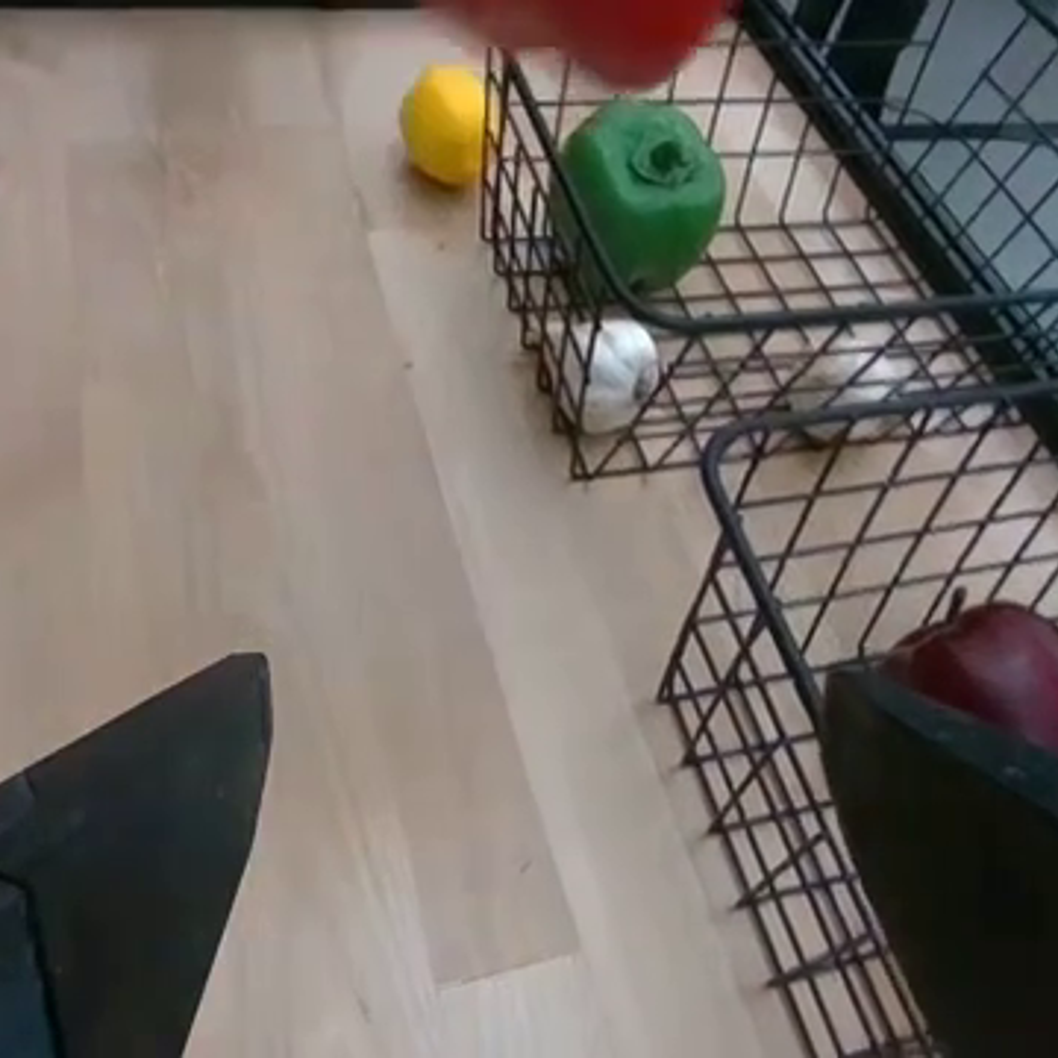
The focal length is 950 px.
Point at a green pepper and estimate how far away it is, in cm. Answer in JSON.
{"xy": [642, 166], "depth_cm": 42.0}
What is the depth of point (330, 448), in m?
0.40
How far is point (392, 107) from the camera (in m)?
0.55
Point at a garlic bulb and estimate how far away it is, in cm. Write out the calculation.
Position in the image: (633, 371)
Opposite edges: (608, 321), (608, 430)
Span in the image = 430 - 321 = 109 px
True span ≈ 4.6 cm
Depth = focal length · true span / span in the image = 950 · 4.6 / 109 = 40.1 cm
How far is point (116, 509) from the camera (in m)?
0.37
